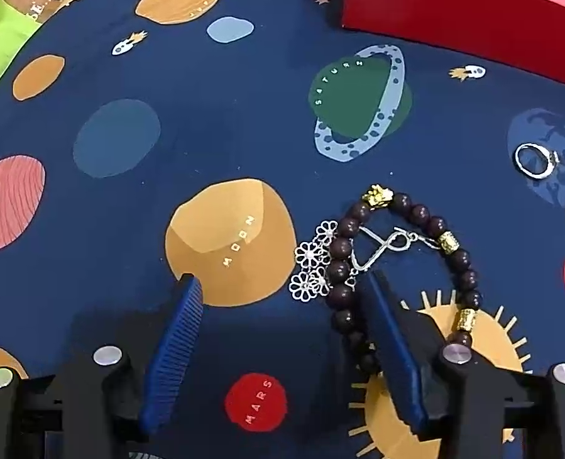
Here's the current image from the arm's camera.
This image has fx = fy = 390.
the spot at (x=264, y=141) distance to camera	15 cm
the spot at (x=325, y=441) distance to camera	11 cm
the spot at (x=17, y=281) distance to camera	12 cm
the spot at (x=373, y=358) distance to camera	12 cm
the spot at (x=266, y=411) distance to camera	11 cm
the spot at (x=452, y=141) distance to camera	15 cm
